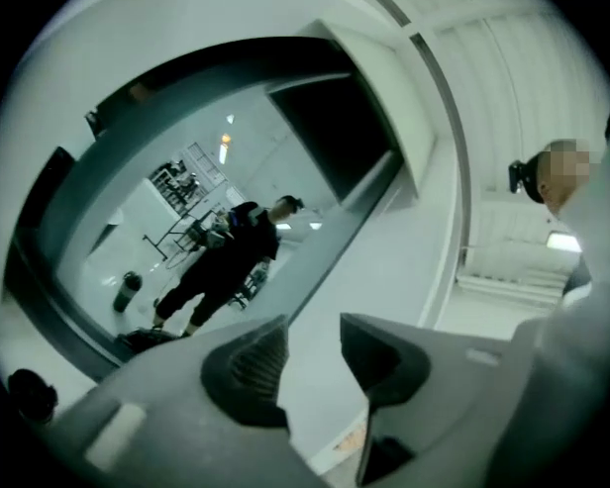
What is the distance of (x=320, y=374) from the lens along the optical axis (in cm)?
31.3

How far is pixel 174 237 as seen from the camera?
2.689m

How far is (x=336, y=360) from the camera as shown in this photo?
32.0 centimetres

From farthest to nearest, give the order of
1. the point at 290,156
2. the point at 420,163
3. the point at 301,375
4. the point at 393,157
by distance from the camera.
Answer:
1. the point at 290,156
2. the point at 393,157
3. the point at 420,163
4. the point at 301,375

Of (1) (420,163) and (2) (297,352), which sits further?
(1) (420,163)

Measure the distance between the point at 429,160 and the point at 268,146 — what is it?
268.1 cm

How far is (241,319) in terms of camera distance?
27.80 inches

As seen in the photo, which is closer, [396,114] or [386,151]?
[396,114]

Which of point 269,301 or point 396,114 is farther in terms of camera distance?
point 269,301

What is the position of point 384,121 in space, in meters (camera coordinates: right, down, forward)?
(0.624, -0.970, 0.877)

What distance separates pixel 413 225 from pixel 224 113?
362.4 centimetres

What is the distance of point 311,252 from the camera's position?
0.755 metres

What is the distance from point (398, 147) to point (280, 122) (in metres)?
1.801

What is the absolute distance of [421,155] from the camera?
560 mm

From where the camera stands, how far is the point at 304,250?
814 millimetres

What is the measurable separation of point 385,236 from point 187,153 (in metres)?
5.724

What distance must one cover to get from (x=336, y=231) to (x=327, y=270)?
0.252 m

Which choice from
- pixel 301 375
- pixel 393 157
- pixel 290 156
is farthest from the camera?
pixel 290 156

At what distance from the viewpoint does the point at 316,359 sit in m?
0.350

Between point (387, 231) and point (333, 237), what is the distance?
274 millimetres

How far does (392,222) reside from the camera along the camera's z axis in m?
0.548

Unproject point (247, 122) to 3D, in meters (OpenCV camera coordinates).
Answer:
(-1.072, -2.226, 2.158)

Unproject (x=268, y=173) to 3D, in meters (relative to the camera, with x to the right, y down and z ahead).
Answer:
(-0.851, -1.647, 3.228)
